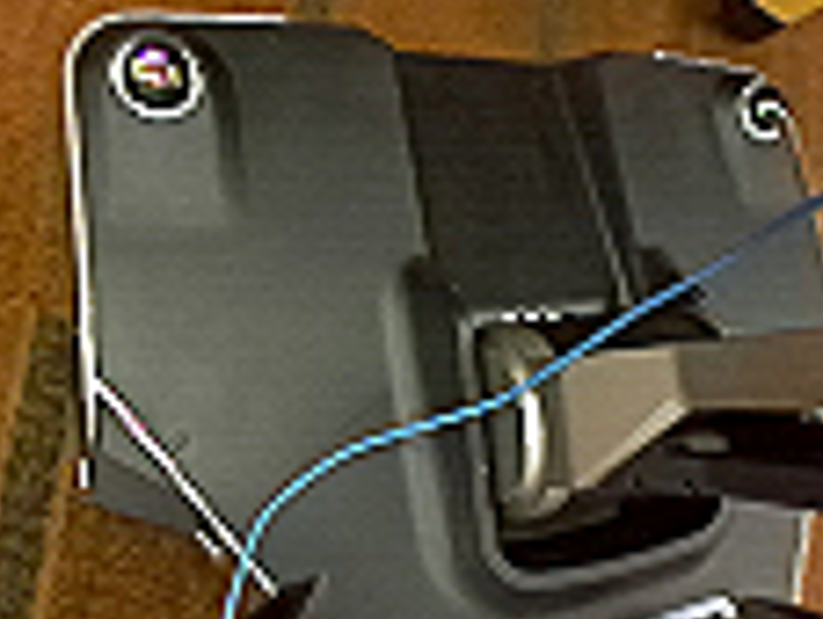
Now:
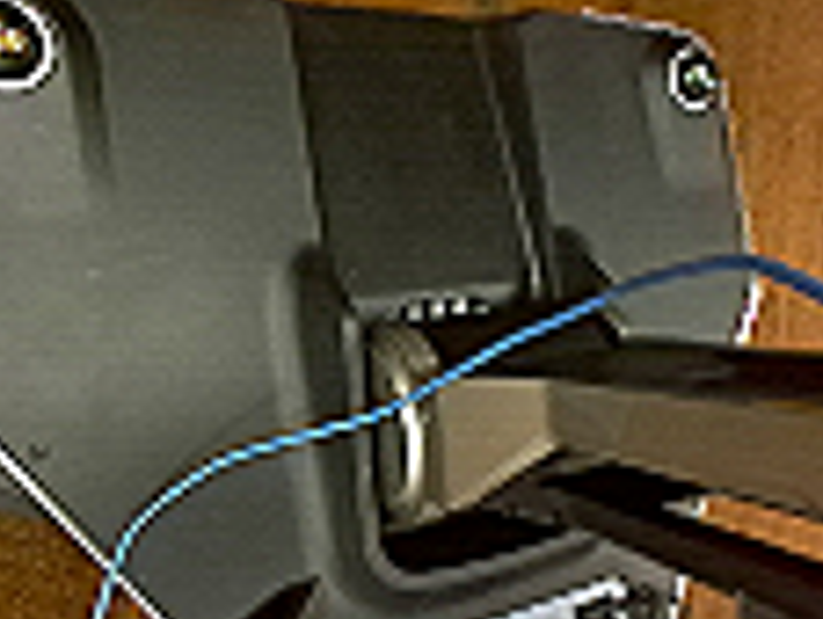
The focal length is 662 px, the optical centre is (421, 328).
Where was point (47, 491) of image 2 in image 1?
[186, 476]
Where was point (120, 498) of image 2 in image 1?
[252, 487]
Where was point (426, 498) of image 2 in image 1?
[547, 483]
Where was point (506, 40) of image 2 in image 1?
[586, 78]
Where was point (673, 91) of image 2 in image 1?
[746, 121]
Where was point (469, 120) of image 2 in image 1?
[554, 152]
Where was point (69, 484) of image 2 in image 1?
[207, 470]
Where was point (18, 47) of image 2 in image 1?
[172, 80]
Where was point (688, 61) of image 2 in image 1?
[756, 96]
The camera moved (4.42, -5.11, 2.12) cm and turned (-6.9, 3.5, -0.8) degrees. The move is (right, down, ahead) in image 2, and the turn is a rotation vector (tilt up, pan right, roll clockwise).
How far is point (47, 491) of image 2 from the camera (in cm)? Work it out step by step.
Match in image 1: (186, 476)
Lens distortion: small
Corrected for the turn = (186, 476) rotated by (6.9, -3.5, 0.8) degrees = (143, 393)
Parallax in y = 393 - 491 = -98 px
Pixels from centre = 393 - 328 = 65 px
Depth = (focal length × move down - pixels from centre × move ahead) / parallax = (662 × (-5.11) - 65 × 2.12) / (-98) = (-3382.82 - 137.8) / (-98) = -3520.62 / (-98) = 35.9 cm
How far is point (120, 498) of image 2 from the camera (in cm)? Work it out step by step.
Match in image 1: (252, 487)
Lens distortion: small
Corrected for the turn = (252, 487) rotated by (6.9, -3.5, 0.8) degrees = (211, 404)
Parallax in y = 404 - 498 = -94 px
Pixels from centre = 404 - 328 = 76 px
Depth = (focal length × move down - pixels from centre × move ahead) / parallax = (662 × (-5.11) - 76 × 2.12) / (-94) = (-3382.82 - 161.12) / (-94) = -3543.94 / (-94) = 37.7 cm
